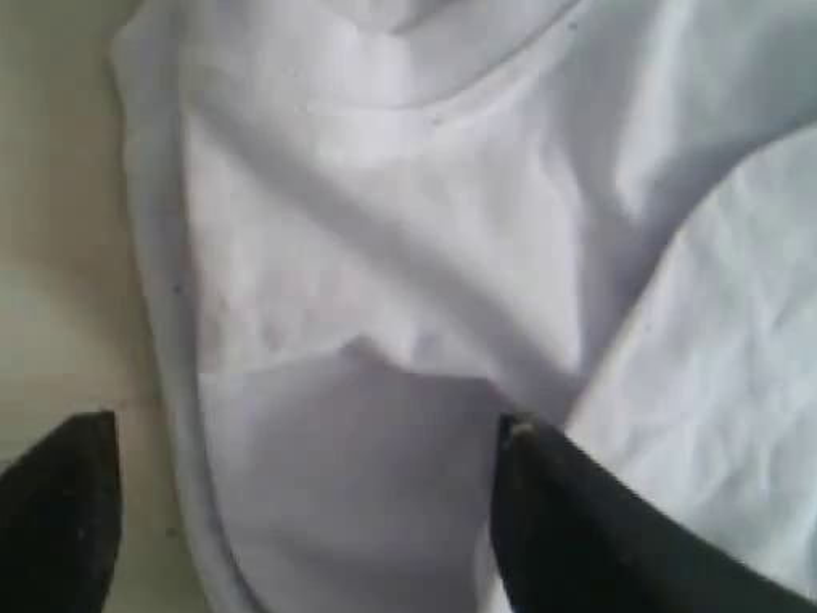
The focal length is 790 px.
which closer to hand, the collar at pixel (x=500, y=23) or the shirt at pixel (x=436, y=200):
The shirt.
